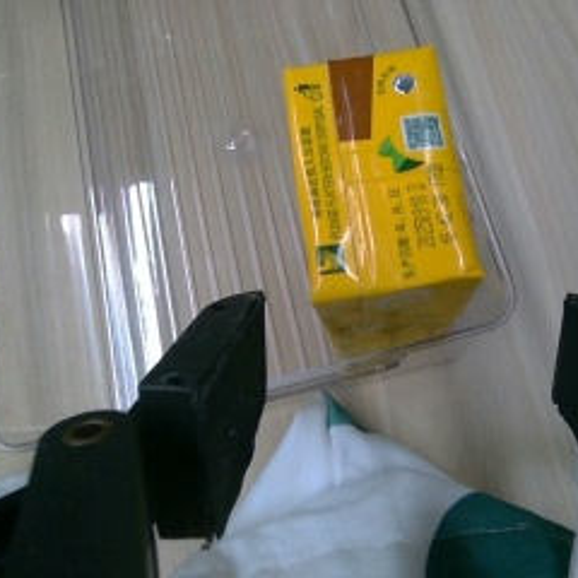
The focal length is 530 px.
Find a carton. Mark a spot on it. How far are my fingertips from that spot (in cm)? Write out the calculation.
Where the fingertips would meet: pixel (401, 319), depth ≈ 11.2 cm
Carton: pixel (381, 201), depth ≈ 12.1 cm
Ahead = object depth − fingertip depth = 12.1 − 11.2 = 0.9 cm
Right of the fingertips ≈ -0.4 cm
Down from the fingertips ≈ -2.7 cm
Straight-line distance = √(ahead² + right² + down²) = √(0.9² + (-0.4)² + (-2.7)²) = 2.9 cm
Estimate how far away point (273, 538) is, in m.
0.167
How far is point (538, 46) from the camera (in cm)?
27.1
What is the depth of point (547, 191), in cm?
24.9
